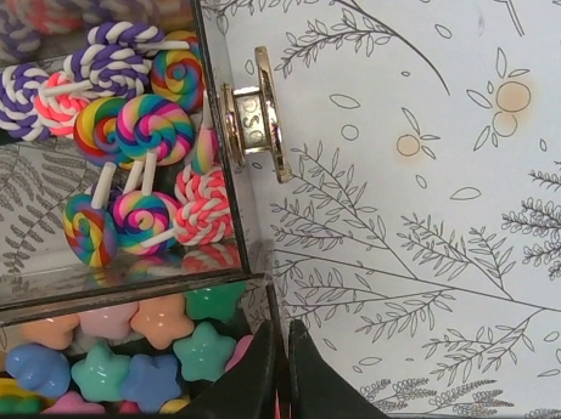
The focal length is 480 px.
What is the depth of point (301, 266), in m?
0.188
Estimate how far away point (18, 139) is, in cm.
17.5
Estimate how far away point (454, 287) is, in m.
0.190
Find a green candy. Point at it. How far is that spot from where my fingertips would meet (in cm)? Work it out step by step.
Where the fingertips would meet: at (284, 330), depth ≈ 14.9 cm
Green candy: at (206, 303), depth ≈ 16.6 cm
Forward = object depth − fingertip depth = 16.6 − 14.9 = 1.7 cm
Right of the fingertips ≈ -2.7 cm
Down from the fingertips ≈ -0.7 cm
Straight-line distance = √(forward² + right² + down²) = √(1.7² + (-2.7)² + (-0.7)²) = 3.3 cm
